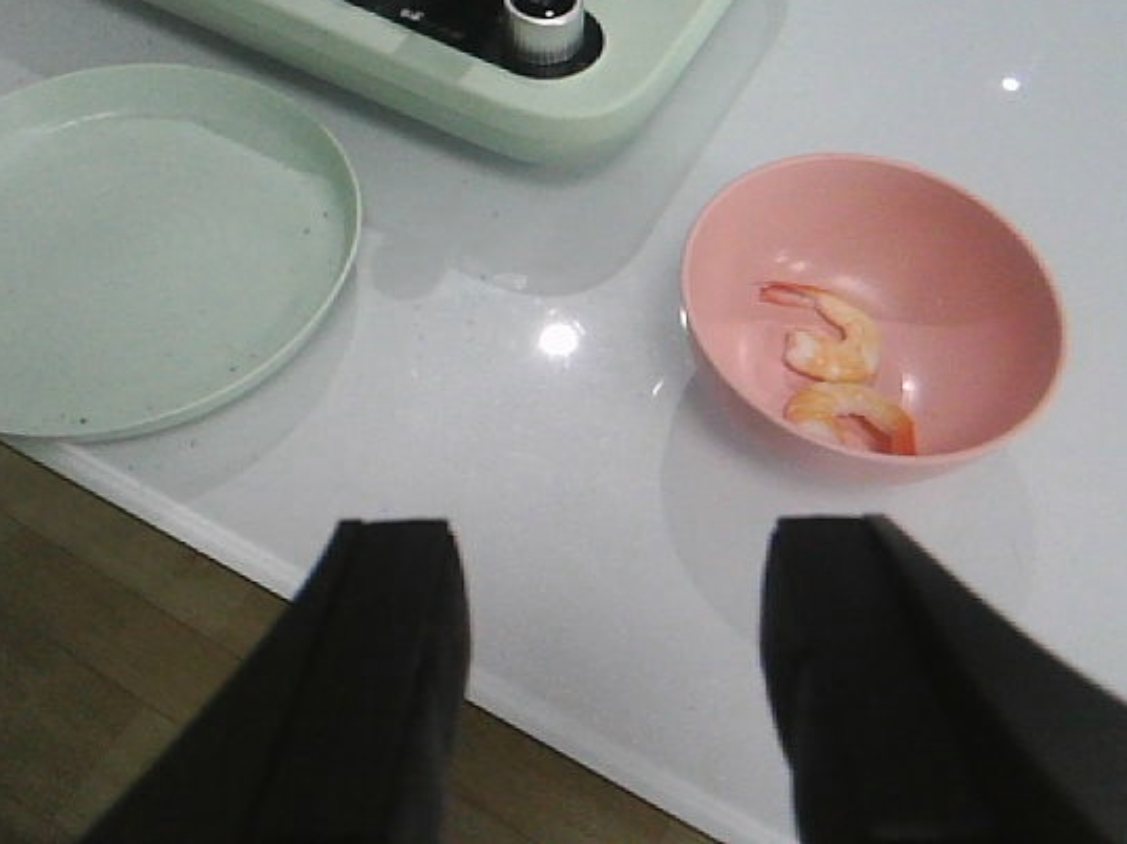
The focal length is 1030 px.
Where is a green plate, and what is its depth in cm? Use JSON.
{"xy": [141, 229], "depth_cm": 42.3}
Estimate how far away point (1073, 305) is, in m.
0.442
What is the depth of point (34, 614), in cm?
108.1
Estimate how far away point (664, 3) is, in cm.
44.4
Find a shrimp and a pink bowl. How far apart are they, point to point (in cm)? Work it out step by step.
Shrimp: pixel (827, 408), depth ~ 38.3 cm
Pink bowl: pixel (882, 234), depth ~ 41.0 cm
Difference across the image ~ 7.2 cm
Depth difference = 41.0 - 38.3 = 2.7 cm
Total distance = sqrt(difference across the image**2 + depth difference**2) = sqrt(7.2**2 + 2.7**2) = 7.7 cm
